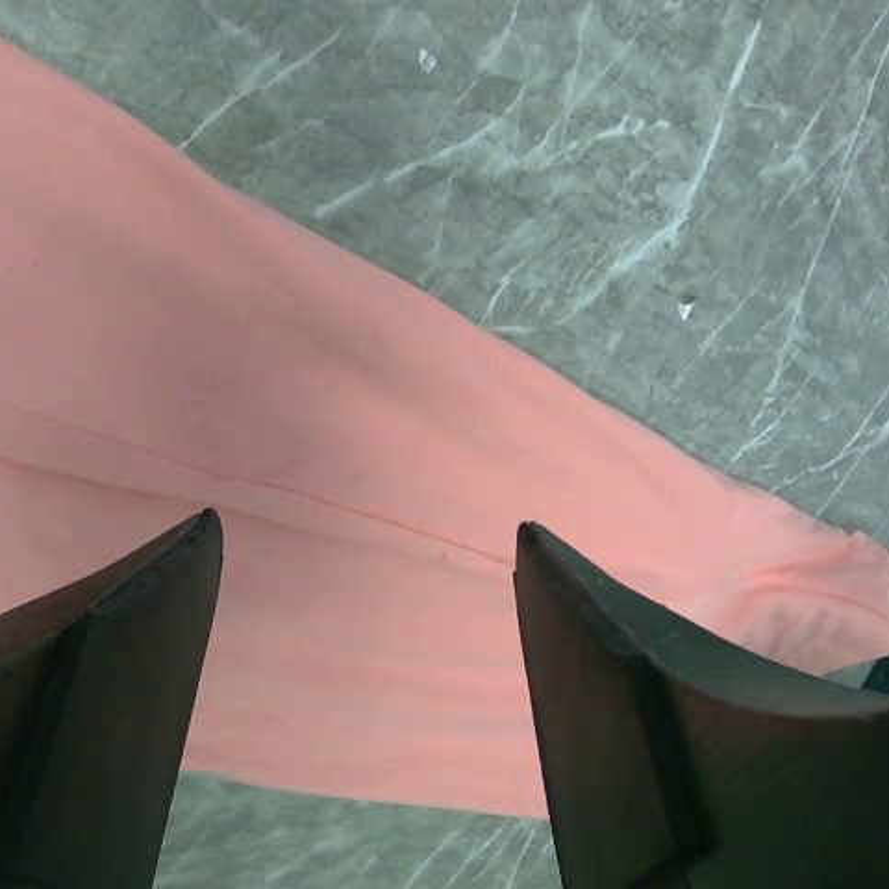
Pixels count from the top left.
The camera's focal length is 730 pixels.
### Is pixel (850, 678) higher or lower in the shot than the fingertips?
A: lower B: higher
A

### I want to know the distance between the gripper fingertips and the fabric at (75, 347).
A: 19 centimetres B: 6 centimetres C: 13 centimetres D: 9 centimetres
C

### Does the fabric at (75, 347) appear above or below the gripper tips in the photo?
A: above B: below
A

